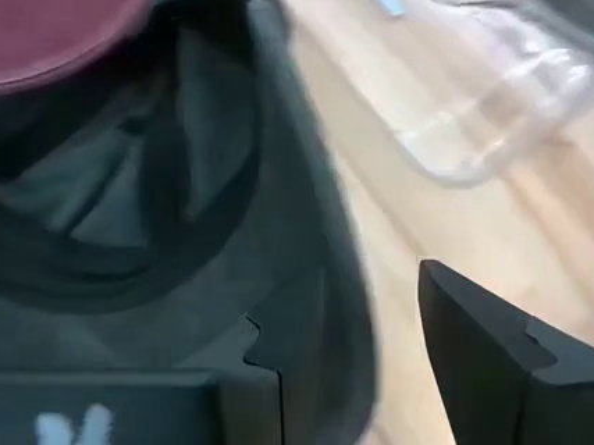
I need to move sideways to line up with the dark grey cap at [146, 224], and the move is 84 millimetres left.
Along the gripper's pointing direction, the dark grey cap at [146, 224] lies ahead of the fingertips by 71 millimetres.
